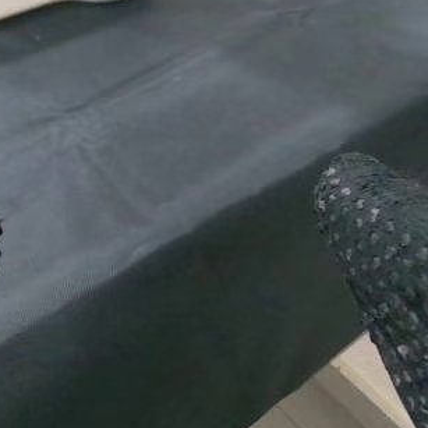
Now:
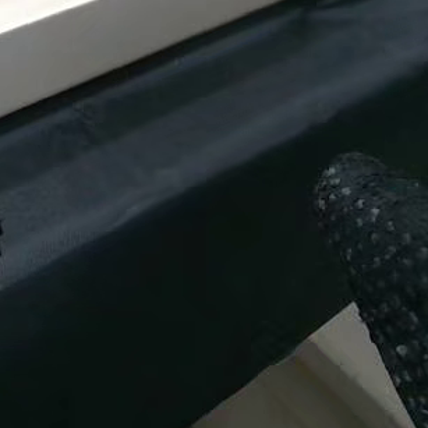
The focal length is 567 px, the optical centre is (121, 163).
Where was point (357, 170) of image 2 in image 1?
on the gripper
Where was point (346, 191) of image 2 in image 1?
on the gripper
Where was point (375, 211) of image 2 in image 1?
on the gripper
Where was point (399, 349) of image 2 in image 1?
on the gripper
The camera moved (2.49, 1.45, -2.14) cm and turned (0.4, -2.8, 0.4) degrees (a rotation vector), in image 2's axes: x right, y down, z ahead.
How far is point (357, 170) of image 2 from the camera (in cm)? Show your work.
In image 1: it moves with the camera, so can't triangulate
Depth by eye ~ 9.0 cm
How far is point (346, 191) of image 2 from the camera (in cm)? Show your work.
In image 1: it moves with the camera, so can't triangulate
Depth by eye ~ 8.9 cm
